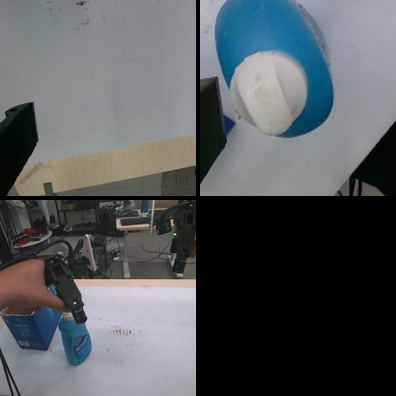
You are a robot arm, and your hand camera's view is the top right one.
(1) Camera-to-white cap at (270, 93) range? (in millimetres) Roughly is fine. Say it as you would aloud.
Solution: one hundred sixteen millimetres
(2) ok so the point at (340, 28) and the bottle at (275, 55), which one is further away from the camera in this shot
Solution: the point at (340, 28)
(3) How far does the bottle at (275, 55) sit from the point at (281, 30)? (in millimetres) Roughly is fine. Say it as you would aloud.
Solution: twenty-two millimetres
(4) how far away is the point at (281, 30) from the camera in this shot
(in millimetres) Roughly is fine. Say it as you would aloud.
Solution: one hundred thirty-nine millimetres
